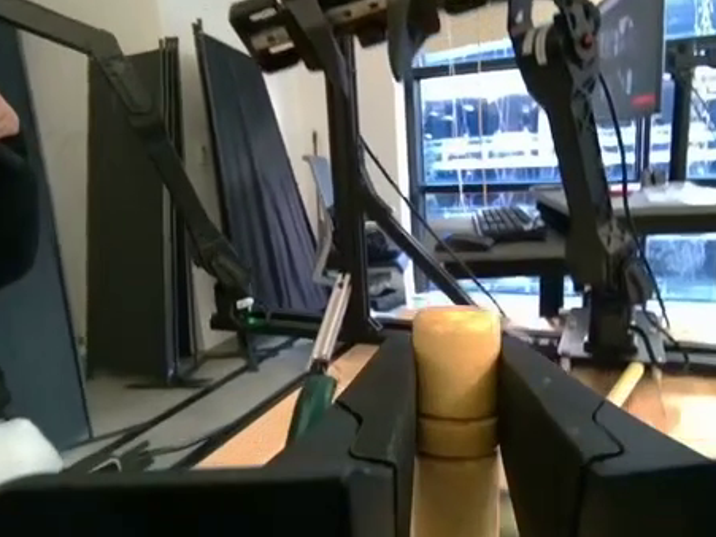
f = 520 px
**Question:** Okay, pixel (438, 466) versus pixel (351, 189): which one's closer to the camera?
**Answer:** Looks like pixel (438, 466).

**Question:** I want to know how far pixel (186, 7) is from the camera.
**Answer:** Roughly 3.00 m from the viewpoint.

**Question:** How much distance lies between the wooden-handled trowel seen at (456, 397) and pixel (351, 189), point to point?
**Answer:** About 0.66 m, straight-line.

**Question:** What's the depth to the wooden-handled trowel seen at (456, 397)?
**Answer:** About 0.09 m from the camera.

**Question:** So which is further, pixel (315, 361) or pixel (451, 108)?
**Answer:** Pixel (451, 108), by depth.

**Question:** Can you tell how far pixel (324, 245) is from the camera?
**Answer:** About 2.98 m.

